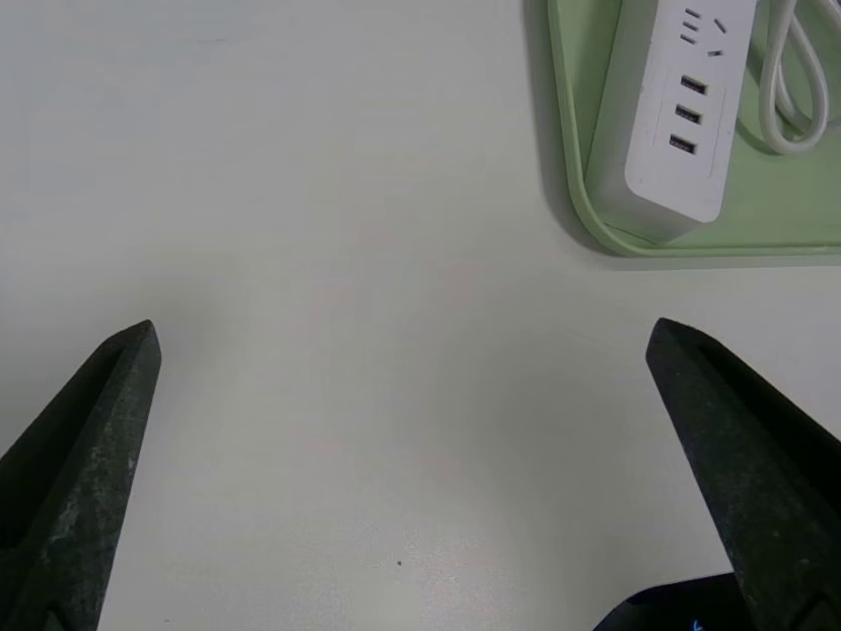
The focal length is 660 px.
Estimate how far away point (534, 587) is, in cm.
27.0
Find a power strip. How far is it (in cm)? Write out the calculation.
Location: (673, 89)
Opposite edges: (601, 103), (734, 126)
Span in the image = sqrt((734 - 601)^2 + (126 - 103)^2) = 135 px
Real span ≈ 5.6 cm
Depth = focal length * real span / span in the image = 660 * 5.6 / 135 = 27.4 cm
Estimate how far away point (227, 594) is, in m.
0.241
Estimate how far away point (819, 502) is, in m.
0.081
